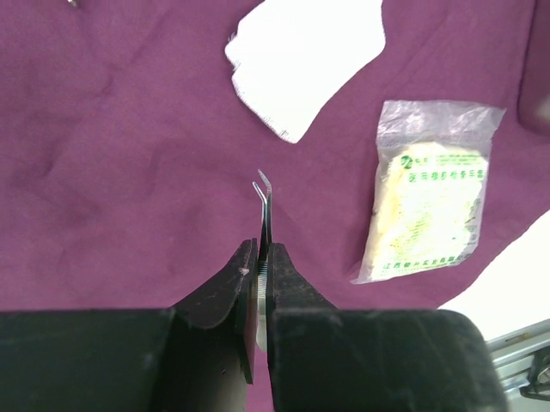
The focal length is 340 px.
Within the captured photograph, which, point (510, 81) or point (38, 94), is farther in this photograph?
point (510, 81)

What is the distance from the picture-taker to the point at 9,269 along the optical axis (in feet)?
0.595

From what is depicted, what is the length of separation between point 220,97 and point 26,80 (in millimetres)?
86

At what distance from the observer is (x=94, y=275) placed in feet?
0.644

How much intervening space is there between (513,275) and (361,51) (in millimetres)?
264

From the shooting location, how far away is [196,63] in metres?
0.165

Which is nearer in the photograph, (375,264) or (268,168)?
(268,168)

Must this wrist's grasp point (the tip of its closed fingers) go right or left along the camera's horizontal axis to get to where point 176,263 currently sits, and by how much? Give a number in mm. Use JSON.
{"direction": "left", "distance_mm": 57}

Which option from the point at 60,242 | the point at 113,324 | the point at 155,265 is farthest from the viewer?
the point at 155,265

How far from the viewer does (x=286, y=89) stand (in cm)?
17.1

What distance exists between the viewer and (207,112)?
0.176m

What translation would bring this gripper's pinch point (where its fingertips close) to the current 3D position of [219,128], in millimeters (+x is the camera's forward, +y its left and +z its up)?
(32, 25, 61)

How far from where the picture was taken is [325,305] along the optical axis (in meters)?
0.077

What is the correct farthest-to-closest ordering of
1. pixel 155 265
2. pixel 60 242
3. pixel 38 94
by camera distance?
pixel 155 265
pixel 60 242
pixel 38 94

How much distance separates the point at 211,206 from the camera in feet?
0.652

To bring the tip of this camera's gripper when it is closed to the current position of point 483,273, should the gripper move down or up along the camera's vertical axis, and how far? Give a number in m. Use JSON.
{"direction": "down", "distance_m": 0.039}

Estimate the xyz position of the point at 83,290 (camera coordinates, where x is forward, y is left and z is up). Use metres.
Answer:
(0.198, 0.115, -0.047)

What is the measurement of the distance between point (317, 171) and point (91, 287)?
15.3 cm

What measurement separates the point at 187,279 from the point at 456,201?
18.4 centimetres

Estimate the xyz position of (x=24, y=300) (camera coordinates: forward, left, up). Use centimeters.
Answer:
(19.1, 14.5, -5.2)

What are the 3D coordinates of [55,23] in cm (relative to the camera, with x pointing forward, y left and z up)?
(14.3, 9.5, 8.1)

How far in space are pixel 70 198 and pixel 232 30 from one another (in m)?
0.119

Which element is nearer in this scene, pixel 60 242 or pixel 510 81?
pixel 60 242

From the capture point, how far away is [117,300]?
0.207 meters

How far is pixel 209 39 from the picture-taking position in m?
0.162

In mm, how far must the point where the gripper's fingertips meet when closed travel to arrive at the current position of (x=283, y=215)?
66

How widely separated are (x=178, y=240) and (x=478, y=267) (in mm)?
246
